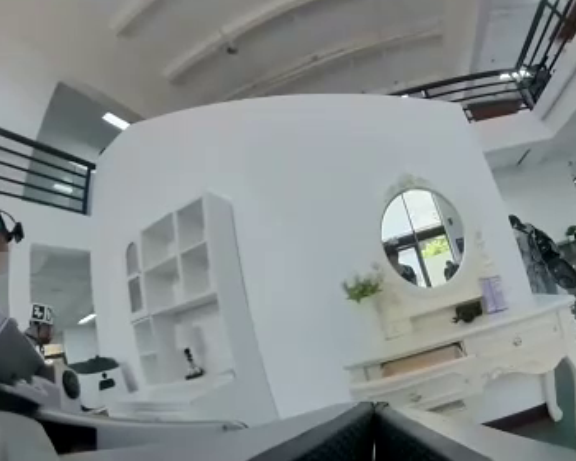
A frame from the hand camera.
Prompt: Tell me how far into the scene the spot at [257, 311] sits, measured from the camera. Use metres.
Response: 1.589 m

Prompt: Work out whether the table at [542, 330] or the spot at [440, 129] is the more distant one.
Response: the spot at [440, 129]

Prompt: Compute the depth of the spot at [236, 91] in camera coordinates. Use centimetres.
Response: 538.3 cm

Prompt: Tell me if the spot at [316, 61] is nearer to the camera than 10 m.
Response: yes

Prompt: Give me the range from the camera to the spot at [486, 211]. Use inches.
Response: 41.2 in

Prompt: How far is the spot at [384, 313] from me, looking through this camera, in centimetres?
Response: 118.0 cm

